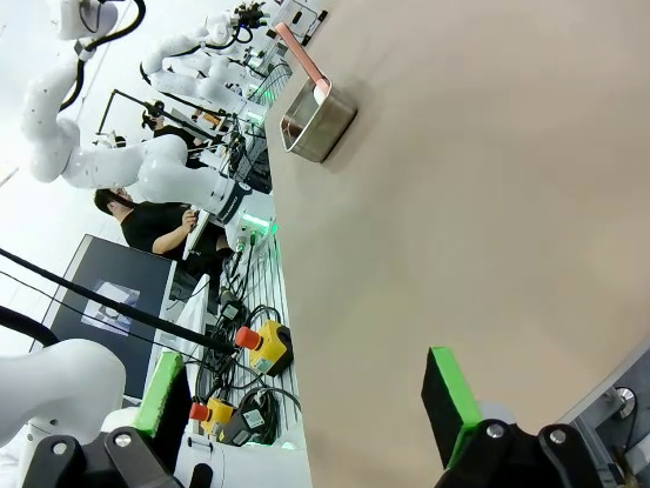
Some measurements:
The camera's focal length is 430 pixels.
Depth of the tabletop at pixel (501, 194) from the viewer? Measure in inches. 11.9
Compare the pan at pixel (325, 128) with pixel (404, 176): which one is closer to the camera? pixel (404, 176)
Could you estimate how far pixel (240, 186) is from the camera? Measure in inches. 45.7
camera to pixel (568, 393) distance pls
Measure in inches. 7.6
Which of pixel (340, 229) and pixel (127, 282) is at the front, depth-wise? pixel (340, 229)
Please tell me the depth of pixel (289, 246) as seen from the camera. Measure in inches. 24.4
Estimate depth: pixel (467, 259). Measure in inches. 12.1
The pan at pixel (325, 128) is how far from the tabletop at pixel (501, 194)? Measure in inches. 14.1
